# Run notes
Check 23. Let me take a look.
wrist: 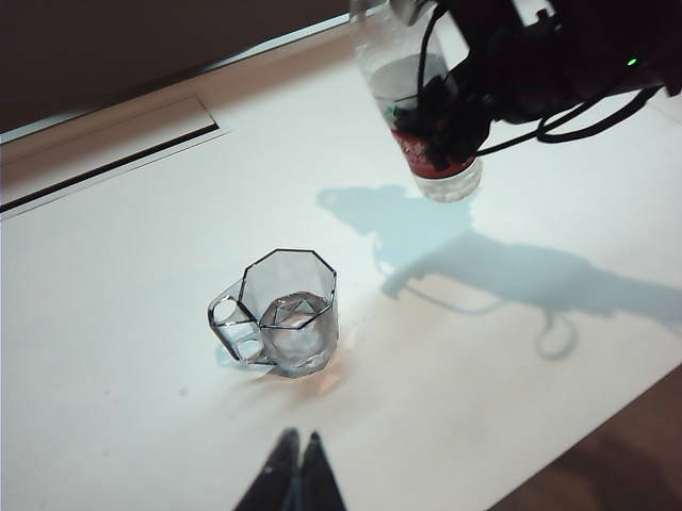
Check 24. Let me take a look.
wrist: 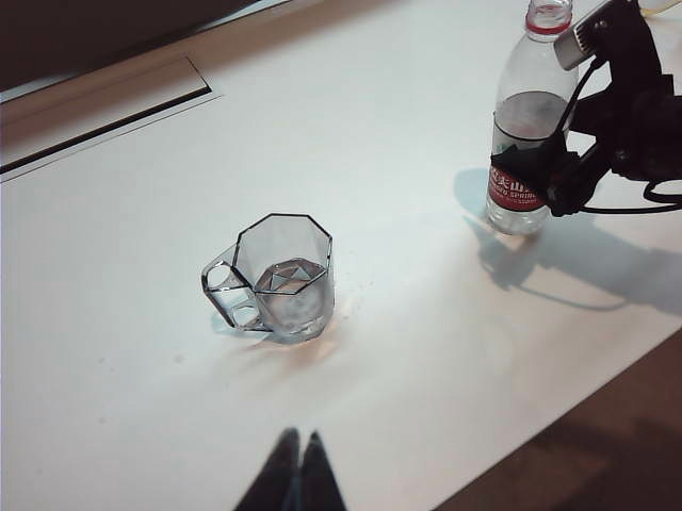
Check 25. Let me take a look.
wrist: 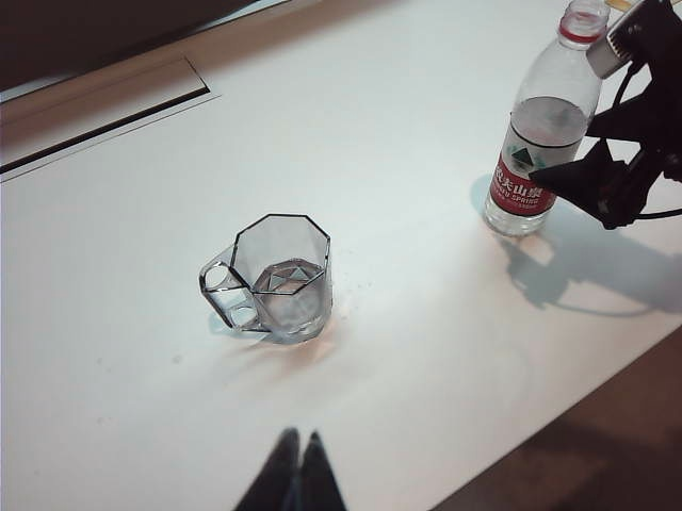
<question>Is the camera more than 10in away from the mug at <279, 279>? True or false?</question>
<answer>true</answer>
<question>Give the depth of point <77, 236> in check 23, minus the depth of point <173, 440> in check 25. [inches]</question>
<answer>6.6in</answer>
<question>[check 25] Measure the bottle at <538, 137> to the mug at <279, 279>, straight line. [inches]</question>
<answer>10.4in</answer>
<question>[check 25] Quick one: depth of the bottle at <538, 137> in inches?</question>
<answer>15.8in</answer>
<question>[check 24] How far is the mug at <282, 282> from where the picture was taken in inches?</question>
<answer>18.6in</answer>
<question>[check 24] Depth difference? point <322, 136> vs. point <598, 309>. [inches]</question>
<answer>5.9in</answer>
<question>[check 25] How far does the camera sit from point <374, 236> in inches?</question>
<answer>20.4in</answer>
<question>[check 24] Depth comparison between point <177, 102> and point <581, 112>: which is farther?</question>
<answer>point <177, 102></answer>
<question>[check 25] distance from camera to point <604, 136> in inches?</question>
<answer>15.0in</answer>
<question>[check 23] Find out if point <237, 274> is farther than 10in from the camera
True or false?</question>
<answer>true</answer>
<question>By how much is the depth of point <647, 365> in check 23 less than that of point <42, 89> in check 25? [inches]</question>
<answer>9.4in</answer>
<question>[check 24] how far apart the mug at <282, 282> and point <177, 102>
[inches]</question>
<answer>13.4in</answer>
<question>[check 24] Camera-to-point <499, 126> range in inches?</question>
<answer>16.8in</answer>
